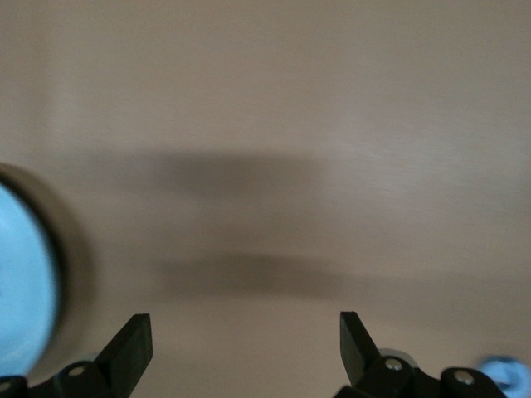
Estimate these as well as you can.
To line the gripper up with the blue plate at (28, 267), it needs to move 18.6 cm left.
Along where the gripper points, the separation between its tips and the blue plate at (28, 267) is 10.2 cm.
